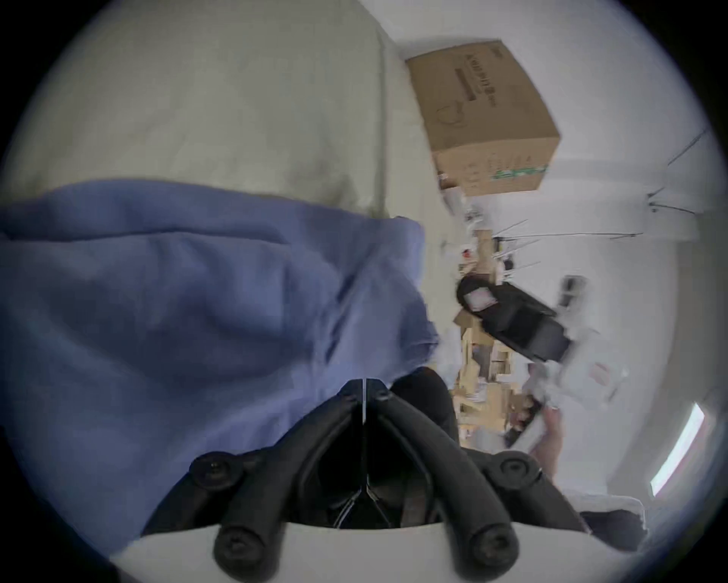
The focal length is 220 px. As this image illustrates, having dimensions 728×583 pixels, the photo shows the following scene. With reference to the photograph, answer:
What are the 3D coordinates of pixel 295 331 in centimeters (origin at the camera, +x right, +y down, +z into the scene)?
(-4.4, 2.4, 13.1)

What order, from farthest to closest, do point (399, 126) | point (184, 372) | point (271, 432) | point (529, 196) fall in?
point (529, 196) → point (399, 126) → point (271, 432) → point (184, 372)

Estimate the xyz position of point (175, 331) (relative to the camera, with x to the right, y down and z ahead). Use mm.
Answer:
(-83, 17, 70)

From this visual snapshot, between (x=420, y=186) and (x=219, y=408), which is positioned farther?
(x=420, y=186)

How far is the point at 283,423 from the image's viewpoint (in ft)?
0.381

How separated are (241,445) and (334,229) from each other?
16.6 centimetres

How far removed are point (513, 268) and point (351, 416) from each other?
2.711 metres

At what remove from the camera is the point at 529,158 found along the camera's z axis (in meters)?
0.552

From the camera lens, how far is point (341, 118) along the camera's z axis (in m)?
0.182

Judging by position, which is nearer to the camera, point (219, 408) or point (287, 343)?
point (219, 408)

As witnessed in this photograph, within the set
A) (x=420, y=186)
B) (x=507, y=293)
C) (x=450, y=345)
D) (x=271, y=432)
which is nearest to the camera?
(x=271, y=432)

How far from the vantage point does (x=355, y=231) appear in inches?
7.38

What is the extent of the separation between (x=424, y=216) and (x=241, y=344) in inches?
17.22

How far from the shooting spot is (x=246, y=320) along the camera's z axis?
10.3 cm

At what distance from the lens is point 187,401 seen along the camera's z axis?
0.069m

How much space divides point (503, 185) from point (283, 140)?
3.558ft

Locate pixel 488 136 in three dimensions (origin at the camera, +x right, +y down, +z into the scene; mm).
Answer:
(416, -523, 517)

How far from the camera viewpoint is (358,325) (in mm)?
179

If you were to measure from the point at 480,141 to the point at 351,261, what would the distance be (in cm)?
71.8

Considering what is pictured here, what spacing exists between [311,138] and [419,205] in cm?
31.3

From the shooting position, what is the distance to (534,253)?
6.499 feet

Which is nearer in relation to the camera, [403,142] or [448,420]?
[448,420]

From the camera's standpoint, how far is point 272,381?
0.111 meters
